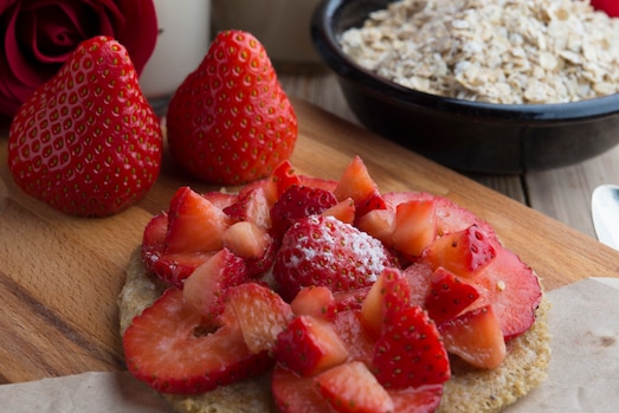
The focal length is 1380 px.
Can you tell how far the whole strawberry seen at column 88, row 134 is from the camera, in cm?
About 32.8 cm

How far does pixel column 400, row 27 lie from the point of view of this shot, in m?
About 0.411 m

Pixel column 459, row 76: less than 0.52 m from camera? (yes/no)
Yes

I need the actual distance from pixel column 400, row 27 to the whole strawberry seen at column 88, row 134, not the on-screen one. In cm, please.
About 12.2 cm

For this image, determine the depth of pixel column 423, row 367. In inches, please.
About 10.9 in

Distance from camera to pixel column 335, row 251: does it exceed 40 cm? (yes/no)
No

